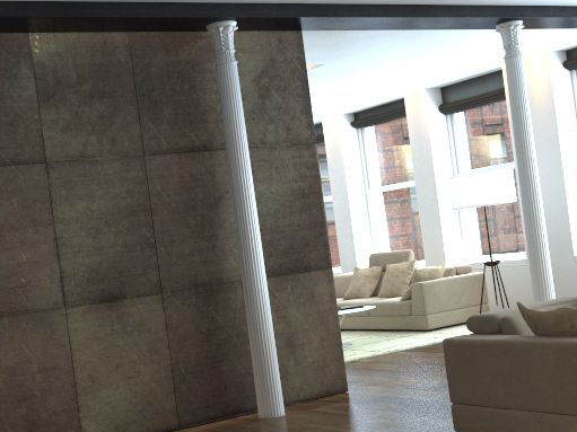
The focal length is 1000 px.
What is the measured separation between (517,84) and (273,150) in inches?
97.4

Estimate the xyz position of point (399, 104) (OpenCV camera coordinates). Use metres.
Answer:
(1.52, -1.55, 14.22)

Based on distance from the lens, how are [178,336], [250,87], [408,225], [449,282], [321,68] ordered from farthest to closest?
1. [408,225]
2. [449,282]
3. [321,68]
4. [250,87]
5. [178,336]

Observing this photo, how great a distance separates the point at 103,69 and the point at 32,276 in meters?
1.57

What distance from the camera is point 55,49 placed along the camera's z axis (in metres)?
6.87

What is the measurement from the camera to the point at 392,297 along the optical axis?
1258 centimetres

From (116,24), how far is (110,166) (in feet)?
3.23

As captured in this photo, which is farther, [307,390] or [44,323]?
[307,390]

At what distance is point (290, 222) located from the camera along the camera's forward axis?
785cm

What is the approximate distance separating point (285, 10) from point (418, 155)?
6.38m

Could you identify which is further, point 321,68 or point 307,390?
point 321,68

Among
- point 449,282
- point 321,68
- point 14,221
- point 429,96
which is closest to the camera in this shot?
point 14,221

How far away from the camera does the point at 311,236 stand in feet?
26.1

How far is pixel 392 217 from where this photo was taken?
576 inches

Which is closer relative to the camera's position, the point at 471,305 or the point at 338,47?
the point at 338,47

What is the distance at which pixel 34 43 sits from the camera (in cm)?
678

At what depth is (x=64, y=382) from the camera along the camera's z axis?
6674mm

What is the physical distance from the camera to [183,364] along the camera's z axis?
720 cm

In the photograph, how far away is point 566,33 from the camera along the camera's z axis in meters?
10.7

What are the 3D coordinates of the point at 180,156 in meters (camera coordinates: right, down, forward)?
(-0.80, -0.44, 7.35)

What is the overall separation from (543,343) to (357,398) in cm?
264

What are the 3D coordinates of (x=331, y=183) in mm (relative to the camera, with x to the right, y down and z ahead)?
(633, -486, 15167)

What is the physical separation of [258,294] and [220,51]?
1792 mm
